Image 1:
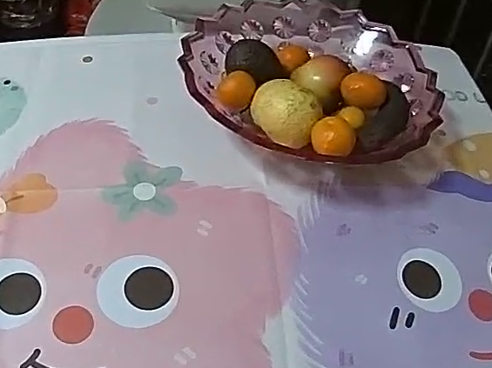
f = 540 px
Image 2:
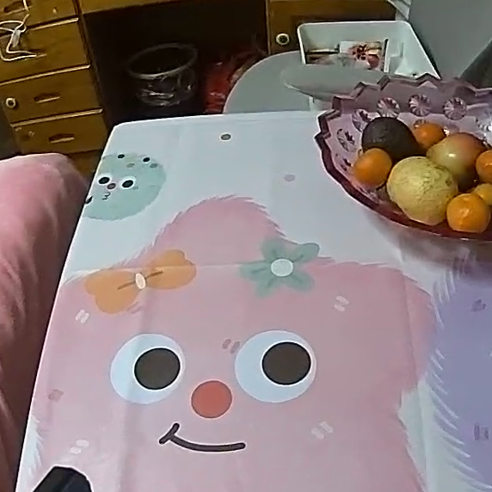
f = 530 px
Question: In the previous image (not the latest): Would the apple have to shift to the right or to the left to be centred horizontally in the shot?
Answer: Left.

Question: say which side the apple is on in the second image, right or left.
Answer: Right.

